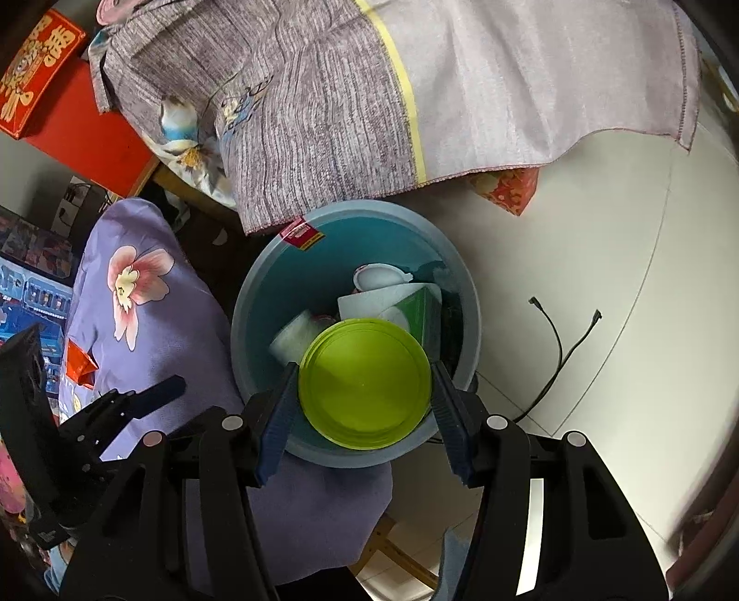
(1) Say whether pixel (372, 413) is located less than 20 cm from the camera that shot this.
Solution: Yep.
(2) Of pixel (174, 223) and pixel (247, 146), which one is farther from the camera?
Solution: pixel (174, 223)
(3) is pixel (361, 113) more distant from the lens than pixel (149, 144)
Solution: Nope.
(4) So how far away from us is pixel (275, 166) in this picture? Answer in cm. Number only.
Solution: 27.9
(5) what is distance of pixel (574, 319) to the camera
Answer in cm. Number only.
Solution: 49.8
(6) Pixel (275, 166) from pixel (372, 413), distance? Answer in cm. Number only.
Solution: 27.4
(7) Checking: how far is pixel (174, 223) from pixel (574, 319)? Answer in cm. Number only.
Solution: 93.3
(8) Report the point-to-point distance between pixel (361, 113) and pixel (247, 146). Answer in cm. Number only.
Solution: 15.1
